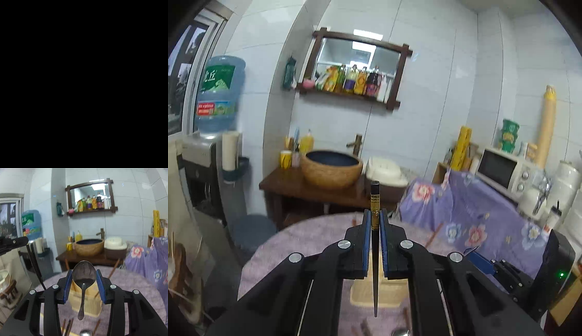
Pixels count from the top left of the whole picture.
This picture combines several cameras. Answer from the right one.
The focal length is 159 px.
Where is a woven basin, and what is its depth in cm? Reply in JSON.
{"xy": [332, 168], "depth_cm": 78.2}
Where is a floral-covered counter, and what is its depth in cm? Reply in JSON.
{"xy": [478, 214], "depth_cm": 80.3}
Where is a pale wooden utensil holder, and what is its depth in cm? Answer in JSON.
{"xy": [364, 292], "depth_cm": 27.0}
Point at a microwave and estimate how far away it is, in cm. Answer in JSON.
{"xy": [504, 170], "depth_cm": 75.5}
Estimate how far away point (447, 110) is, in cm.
121.1
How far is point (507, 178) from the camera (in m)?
0.722
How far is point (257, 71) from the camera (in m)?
0.540
